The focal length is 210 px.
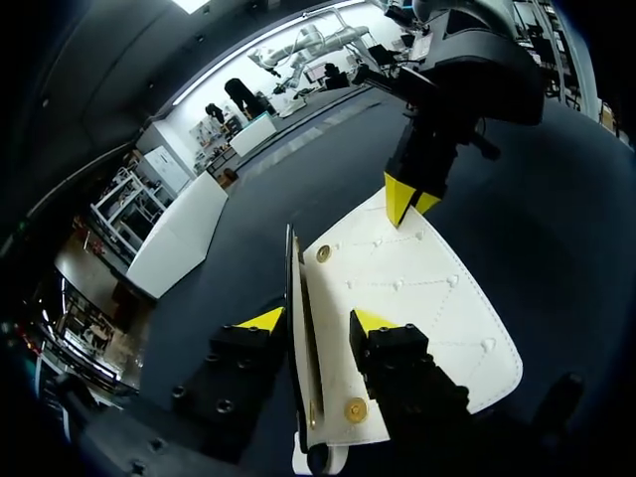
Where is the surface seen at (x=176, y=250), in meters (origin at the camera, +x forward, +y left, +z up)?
(0.458, 0.367, -0.036)

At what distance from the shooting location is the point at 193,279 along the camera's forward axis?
18.30 inches

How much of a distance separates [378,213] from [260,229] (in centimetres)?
29.6

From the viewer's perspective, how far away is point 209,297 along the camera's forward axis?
0.365 m

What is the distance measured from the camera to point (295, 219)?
381 mm

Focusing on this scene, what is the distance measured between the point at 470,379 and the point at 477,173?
0.261 m

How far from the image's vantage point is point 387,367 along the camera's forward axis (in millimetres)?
66

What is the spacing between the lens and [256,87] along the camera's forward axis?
3993 mm

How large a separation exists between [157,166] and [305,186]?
470.9 centimetres

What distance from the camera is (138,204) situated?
274.9cm

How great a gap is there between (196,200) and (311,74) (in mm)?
4935

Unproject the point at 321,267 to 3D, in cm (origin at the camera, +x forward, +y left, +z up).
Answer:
(20.0, -0.4, -2.9)

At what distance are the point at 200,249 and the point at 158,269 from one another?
0.540ft

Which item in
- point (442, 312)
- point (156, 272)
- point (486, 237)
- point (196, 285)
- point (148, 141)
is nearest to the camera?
point (442, 312)

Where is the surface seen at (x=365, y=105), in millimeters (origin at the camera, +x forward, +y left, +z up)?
(679, -182, 502)

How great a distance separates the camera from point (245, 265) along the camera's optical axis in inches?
14.45

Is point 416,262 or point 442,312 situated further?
point 416,262

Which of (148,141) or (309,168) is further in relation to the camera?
(148,141)

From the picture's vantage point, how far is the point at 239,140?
4.443 ft

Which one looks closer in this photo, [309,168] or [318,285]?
[318,285]

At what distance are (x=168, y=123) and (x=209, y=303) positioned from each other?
6.115 metres

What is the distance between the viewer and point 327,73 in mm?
3332

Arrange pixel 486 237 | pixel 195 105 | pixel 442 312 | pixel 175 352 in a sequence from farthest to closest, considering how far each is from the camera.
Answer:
pixel 195 105 → pixel 175 352 → pixel 486 237 → pixel 442 312
